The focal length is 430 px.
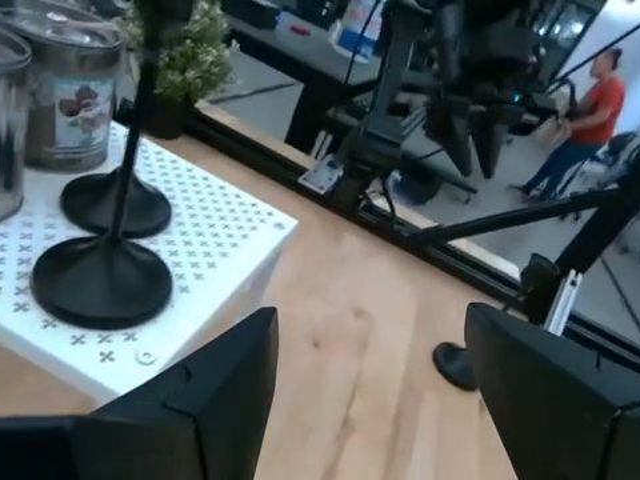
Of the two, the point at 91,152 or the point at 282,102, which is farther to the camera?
the point at 282,102

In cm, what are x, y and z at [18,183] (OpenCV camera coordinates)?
(-17.2, -3.2, 24.8)

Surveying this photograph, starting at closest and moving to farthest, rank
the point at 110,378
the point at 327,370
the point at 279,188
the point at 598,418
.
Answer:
the point at 598,418, the point at 110,378, the point at 327,370, the point at 279,188

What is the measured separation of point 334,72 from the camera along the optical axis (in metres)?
1.064

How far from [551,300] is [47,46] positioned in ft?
2.339

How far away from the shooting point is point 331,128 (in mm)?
1084

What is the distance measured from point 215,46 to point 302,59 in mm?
463

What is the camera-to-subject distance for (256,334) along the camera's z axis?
8.8cm

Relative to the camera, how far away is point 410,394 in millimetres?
463

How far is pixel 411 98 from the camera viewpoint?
1.523 ft

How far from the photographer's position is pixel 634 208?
58.8 centimetres

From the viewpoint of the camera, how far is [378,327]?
0.538 metres

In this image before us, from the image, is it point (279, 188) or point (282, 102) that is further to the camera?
point (282, 102)

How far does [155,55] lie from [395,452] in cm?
37.2

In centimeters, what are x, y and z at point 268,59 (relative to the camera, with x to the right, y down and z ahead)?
(-12.6, -44.8, 107.4)

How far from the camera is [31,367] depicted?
0.329 metres

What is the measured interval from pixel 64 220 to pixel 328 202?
51.7cm
